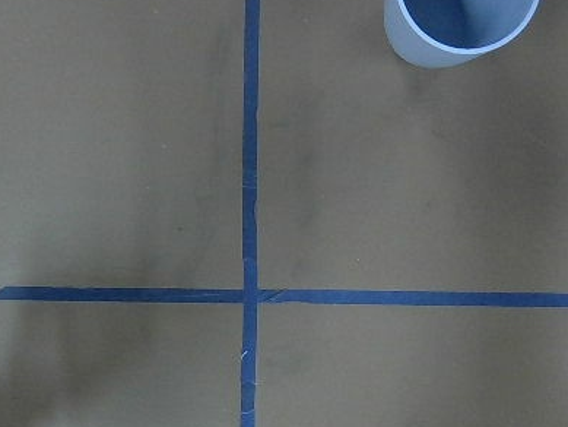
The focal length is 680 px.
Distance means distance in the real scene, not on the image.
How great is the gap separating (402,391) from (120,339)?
0.205 m

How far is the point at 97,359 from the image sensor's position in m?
0.477

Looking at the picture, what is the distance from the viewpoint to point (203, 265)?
47.6cm

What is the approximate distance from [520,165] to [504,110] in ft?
0.131

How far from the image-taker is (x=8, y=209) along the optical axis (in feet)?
1.549

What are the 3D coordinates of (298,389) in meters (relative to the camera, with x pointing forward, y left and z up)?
(0.480, -0.010, -0.126)

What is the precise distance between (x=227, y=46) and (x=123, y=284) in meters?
0.180

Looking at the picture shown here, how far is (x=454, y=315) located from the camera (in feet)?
1.575

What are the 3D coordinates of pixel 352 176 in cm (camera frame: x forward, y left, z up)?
(47.6, -4.8, 2.6)

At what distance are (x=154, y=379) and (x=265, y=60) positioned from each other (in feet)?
0.777

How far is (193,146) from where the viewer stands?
0.473 m

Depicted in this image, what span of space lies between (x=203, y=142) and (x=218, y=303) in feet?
0.371

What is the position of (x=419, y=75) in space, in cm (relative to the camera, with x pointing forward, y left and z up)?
(47.4, -9.3, 9.4)

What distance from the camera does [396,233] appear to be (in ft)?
1.567

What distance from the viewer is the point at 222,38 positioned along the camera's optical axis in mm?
471

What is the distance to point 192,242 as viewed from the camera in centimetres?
47.5

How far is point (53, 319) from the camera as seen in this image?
47.5 centimetres

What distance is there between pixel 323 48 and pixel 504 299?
21.5 centimetres
